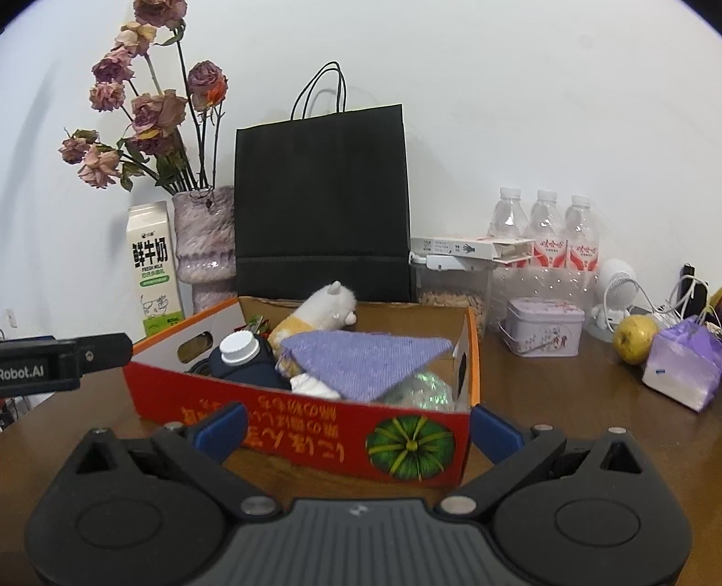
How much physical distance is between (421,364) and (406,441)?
64mm

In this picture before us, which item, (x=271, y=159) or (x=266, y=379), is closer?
(x=266, y=379)

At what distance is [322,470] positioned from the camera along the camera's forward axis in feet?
0.753

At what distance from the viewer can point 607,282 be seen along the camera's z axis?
43.2 centimetres

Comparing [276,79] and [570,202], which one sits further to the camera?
[276,79]

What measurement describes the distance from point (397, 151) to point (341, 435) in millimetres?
333

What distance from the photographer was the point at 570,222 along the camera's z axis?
1.514 ft

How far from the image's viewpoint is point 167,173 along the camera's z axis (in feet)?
1.538

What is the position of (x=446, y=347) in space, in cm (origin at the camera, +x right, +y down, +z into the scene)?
(6.7, 4.2, 26.1)

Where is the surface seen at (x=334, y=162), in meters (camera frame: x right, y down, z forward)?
(-0.034, -0.172, 0.426)

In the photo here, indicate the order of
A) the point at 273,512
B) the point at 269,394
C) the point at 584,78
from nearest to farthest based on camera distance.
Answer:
the point at 273,512
the point at 269,394
the point at 584,78

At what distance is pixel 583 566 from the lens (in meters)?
0.030

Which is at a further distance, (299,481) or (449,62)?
(449,62)

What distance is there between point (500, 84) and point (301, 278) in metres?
0.450

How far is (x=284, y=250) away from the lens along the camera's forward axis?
46.9 centimetres

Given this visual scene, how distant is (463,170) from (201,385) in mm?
472

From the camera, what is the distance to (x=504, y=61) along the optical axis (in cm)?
43.6

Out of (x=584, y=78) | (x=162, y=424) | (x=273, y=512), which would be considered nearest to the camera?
(x=273, y=512)

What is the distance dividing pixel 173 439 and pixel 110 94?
60.1cm

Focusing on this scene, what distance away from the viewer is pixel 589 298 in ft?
1.511

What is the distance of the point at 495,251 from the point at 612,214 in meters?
0.298

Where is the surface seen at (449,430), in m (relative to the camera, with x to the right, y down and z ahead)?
(0.054, 0.083, 0.190)

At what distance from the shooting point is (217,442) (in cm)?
9.9
